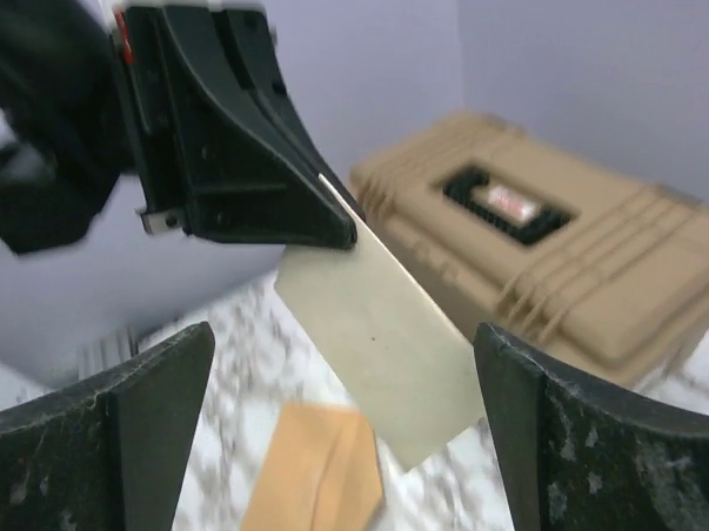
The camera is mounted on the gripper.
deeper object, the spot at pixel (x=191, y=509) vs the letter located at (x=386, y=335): the spot at pixel (x=191, y=509)
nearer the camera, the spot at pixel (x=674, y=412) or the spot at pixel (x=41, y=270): the spot at pixel (x=674, y=412)
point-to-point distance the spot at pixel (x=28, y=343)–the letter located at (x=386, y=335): 32 inches
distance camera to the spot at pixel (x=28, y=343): 30 inches
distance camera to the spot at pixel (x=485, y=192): 22 inches
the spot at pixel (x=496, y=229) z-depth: 19 inches
